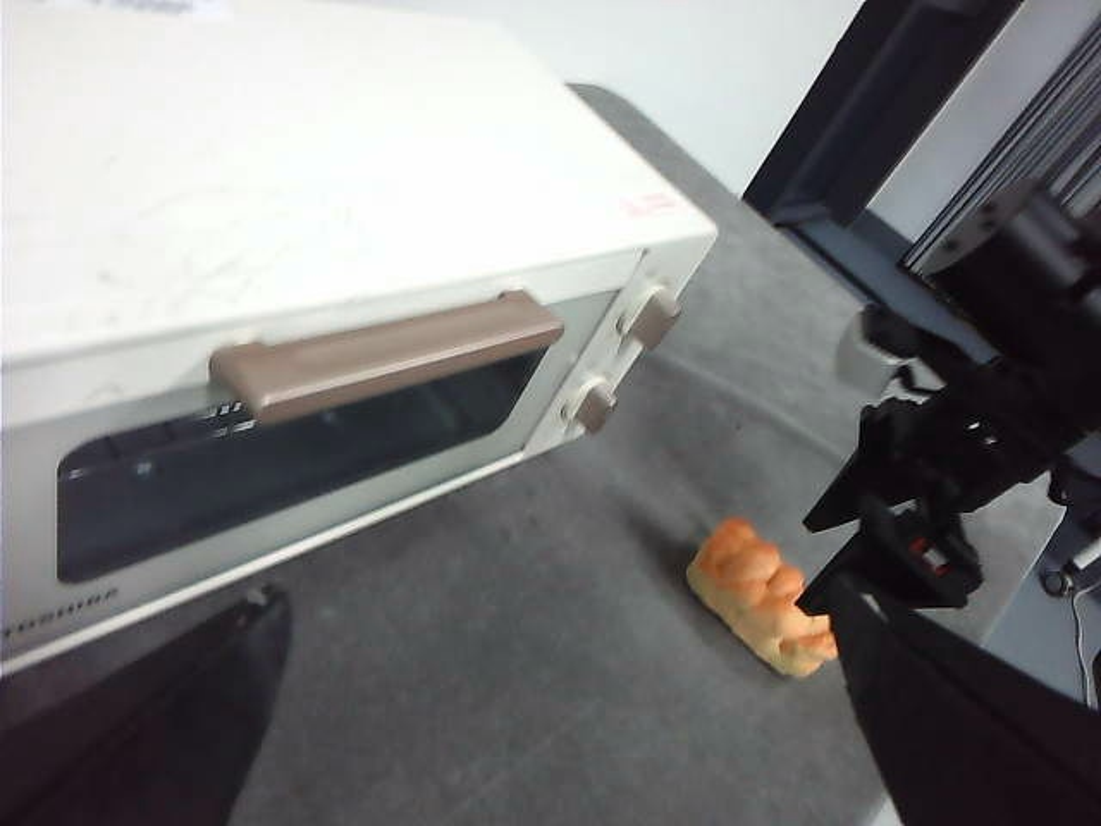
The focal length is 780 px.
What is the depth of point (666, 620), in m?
0.492
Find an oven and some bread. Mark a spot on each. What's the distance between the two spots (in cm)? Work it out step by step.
Oven: at (312, 207), depth ≈ 28.2 cm
Bread: at (761, 594), depth ≈ 48.3 cm
Gap in the image plane ≈ 28.2 cm
Depth gap = 48.3 - 28.2 = 20.1 cm
Straight-line distance = √(gap in the image plane² + depth gap²) = √(28.2² + 20.1²) = 34.6 cm
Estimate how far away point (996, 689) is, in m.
0.084
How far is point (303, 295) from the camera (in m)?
0.250
